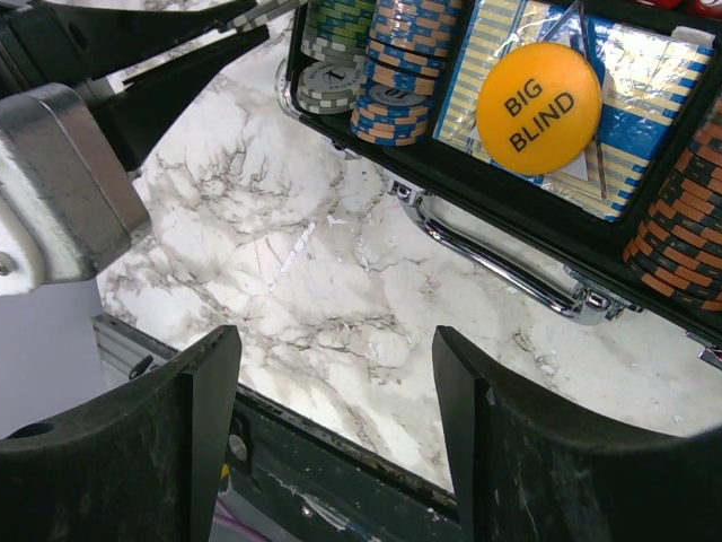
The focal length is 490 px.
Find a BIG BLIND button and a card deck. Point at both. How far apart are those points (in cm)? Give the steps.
BIG BLIND button: pixel (537, 107), depth ~ 18.6 cm
Card deck: pixel (653, 68), depth ~ 16.7 cm
Gap across the image ~ 3.4 cm
Depth gap = 18.6 - 16.7 = 1.9 cm
Distance = sqrt(gap across the image**2 + depth gap**2) = sqrt(3.4**2 + 1.9**2) = 3.9 cm
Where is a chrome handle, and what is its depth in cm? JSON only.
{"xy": [507, 265], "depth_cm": 24.7}
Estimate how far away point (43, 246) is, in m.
0.110
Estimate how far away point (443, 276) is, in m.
0.285
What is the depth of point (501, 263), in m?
0.248
